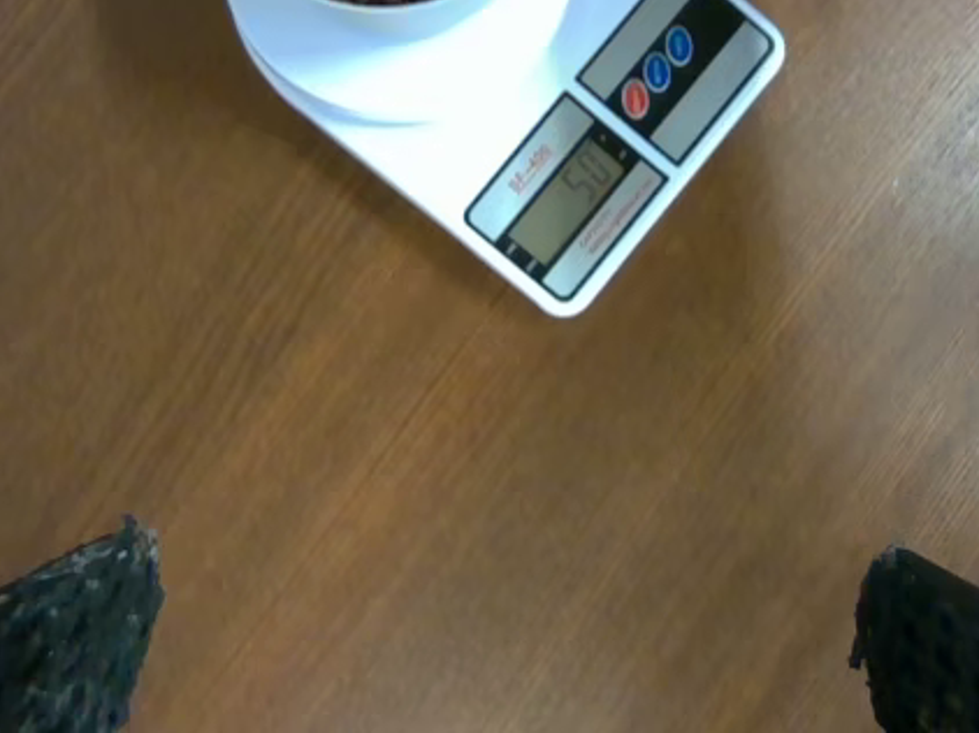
Where does the red button seen at (636,93) lie vertically with respect to the gripper's line of approach, according to the wrist camera? -> Up: 0.7 inches.
If I want the fingers aimed exactly at the scale seen at (544,119), how do I shift them without going forward? -> Right: 0.4 inches, up: 0.4 inches.
Tell me whether the jaws would still fall short of the scale seen at (544,119) once pushed 20 inches along their axis. True or false? -> False.
Say whether the bowl seen at (423,17) is less than 4 inches from the pincer tips. True or false? -> False.
